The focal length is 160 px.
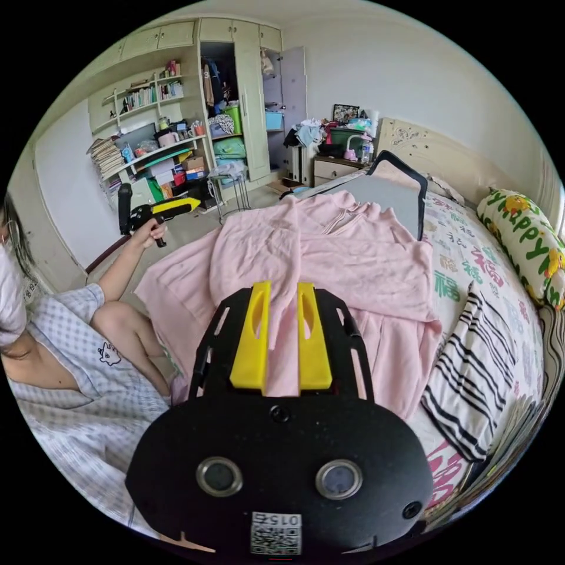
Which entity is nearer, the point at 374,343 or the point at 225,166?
the point at 374,343

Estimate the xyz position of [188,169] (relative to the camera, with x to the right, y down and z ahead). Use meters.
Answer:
(-1.189, -1.460, 1.621)

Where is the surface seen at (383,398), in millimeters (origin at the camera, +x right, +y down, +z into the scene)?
(164, 183, 196)

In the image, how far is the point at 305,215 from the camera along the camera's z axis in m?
0.586

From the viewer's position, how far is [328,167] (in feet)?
5.288

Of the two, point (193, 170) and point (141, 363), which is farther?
point (193, 170)

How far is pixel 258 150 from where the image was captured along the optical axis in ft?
6.589

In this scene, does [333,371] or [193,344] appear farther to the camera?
[193,344]

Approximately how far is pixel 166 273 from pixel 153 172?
7.089 ft

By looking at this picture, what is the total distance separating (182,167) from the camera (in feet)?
5.614

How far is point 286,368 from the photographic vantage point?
9.69 inches

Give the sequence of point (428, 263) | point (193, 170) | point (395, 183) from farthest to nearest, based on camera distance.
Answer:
point (193, 170) > point (395, 183) > point (428, 263)

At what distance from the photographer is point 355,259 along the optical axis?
1.311 feet

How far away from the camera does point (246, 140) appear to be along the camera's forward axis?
1764mm

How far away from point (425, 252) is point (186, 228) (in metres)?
2.223

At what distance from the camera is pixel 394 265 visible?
1.251 feet

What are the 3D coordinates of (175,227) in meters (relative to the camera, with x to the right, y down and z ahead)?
(-1.398, -0.743, 1.852)

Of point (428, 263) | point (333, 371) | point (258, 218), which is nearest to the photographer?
point (333, 371)

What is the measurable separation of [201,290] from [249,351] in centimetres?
33.2

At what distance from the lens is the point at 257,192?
2298 mm

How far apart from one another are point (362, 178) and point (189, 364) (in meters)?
1.526

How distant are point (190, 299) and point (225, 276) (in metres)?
0.098

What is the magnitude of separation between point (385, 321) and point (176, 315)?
44.0cm
